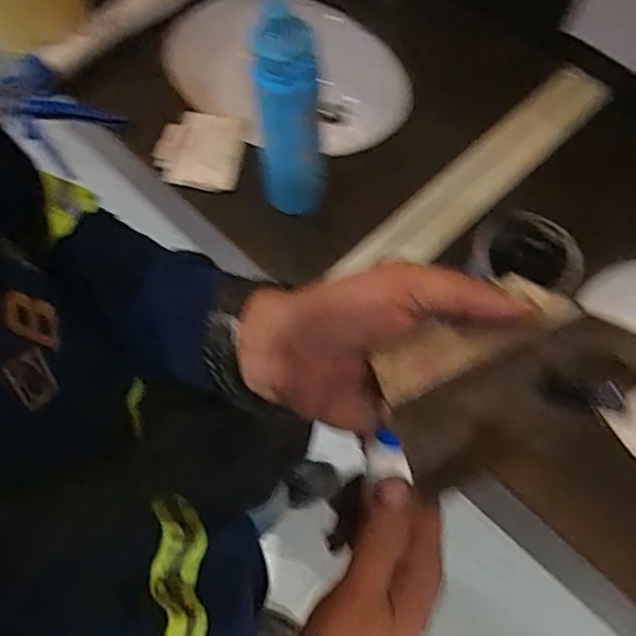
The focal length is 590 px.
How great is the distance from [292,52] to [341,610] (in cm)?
52.9

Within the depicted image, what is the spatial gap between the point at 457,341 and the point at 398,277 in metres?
0.039

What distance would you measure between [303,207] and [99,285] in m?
0.448

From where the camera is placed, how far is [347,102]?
1.163 metres

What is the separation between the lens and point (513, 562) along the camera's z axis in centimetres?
134.0

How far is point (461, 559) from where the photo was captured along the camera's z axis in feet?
4.516

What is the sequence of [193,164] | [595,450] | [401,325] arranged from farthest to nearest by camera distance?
[193,164], [595,450], [401,325]

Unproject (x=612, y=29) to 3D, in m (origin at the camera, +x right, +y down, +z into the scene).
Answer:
(0.404, -0.396, 0.810)

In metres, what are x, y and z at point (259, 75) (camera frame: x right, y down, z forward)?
(-0.061, -0.254, 0.628)

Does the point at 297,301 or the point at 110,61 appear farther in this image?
the point at 110,61

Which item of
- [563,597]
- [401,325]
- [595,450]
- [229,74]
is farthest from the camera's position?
[563,597]

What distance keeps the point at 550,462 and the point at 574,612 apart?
779 millimetres

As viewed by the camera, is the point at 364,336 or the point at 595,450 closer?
the point at 364,336

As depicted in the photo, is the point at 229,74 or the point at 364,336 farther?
the point at 229,74

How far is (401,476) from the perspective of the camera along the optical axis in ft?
0.912

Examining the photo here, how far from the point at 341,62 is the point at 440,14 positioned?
0.216 meters

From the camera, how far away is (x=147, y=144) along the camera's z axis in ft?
2.878

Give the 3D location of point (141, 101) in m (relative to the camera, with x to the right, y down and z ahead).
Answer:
(-0.260, -0.319, 0.888)

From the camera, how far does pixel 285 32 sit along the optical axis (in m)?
0.608

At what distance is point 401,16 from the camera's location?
119.1cm

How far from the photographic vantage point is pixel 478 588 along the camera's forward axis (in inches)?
53.47

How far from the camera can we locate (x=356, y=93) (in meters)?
1.143

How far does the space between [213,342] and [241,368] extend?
0.021 metres
